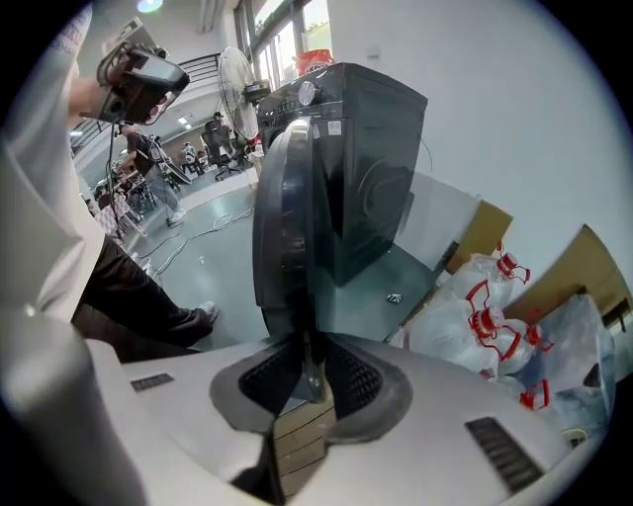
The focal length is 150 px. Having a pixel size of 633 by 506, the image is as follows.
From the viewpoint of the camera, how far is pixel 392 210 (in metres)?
0.63

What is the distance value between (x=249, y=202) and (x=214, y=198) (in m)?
0.85

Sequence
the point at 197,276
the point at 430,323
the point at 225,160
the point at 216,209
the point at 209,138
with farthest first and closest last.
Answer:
the point at 225,160 → the point at 209,138 → the point at 216,209 → the point at 197,276 → the point at 430,323

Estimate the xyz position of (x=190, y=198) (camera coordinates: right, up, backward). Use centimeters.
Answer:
(-232.5, 108.7, -216.8)

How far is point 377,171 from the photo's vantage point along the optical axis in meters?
0.41

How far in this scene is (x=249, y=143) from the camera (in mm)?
2474

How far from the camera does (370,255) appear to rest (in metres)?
0.76

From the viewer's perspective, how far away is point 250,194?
1768mm

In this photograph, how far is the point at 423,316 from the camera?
39.4 cm

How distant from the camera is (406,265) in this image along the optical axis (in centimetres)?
82.3

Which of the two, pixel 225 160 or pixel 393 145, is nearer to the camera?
pixel 393 145

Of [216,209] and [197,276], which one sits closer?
[197,276]

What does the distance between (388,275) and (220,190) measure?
105.69 inches

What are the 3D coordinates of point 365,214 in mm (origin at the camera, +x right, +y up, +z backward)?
(176, 151, -513)

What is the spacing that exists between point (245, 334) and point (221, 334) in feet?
0.48

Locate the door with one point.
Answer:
(287,227)

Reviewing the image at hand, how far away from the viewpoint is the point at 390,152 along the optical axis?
396mm

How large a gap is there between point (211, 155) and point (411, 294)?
3.44m
